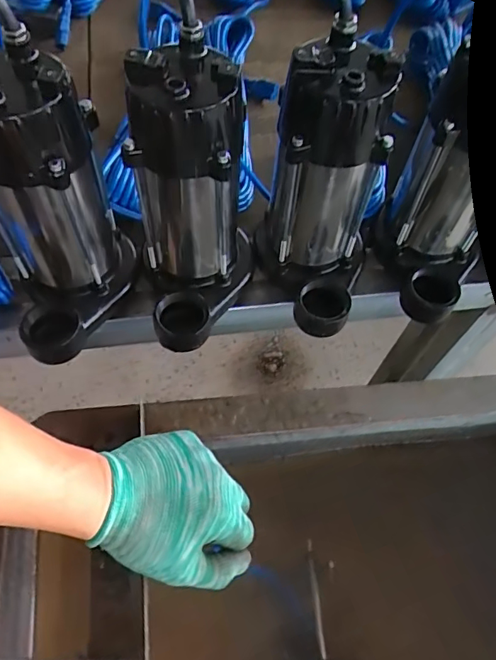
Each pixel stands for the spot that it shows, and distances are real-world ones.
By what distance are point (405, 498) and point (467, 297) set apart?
0.845ft

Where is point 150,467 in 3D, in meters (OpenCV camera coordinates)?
(-0.072, 0.103, 0.373)

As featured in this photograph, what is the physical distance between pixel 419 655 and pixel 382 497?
0.544ft

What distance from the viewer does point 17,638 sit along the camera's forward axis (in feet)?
1.412

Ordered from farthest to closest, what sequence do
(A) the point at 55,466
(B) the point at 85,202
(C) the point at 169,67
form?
(B) the point at 85,202 > (C) the point at 169,67 > (A) the point at 55,466

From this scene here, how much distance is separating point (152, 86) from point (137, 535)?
1.081 ft

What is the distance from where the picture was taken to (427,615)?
567 mm

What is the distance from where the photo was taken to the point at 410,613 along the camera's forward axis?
0.570 meters

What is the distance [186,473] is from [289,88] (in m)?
0.313

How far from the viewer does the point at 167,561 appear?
1.159 feet

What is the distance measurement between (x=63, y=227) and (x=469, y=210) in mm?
401

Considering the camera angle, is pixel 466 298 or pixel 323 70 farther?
pixel 466 298

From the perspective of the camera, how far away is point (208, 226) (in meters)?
0.532

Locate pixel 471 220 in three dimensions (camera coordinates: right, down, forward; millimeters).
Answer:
(235, -115, 527)

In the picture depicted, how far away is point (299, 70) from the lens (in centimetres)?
39.0

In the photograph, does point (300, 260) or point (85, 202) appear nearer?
point (85, 202)

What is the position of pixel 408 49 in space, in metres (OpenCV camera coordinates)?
(0.260, -0.454, 0.810)

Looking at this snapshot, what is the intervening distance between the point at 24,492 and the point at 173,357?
3.675 feet

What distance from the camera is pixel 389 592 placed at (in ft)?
1.909

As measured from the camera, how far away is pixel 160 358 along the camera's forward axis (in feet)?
4.601

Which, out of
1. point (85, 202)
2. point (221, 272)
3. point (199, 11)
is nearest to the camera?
point (85, 202)

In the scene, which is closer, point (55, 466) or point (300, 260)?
point (55, 466)

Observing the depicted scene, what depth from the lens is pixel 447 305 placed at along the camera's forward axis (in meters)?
0.523
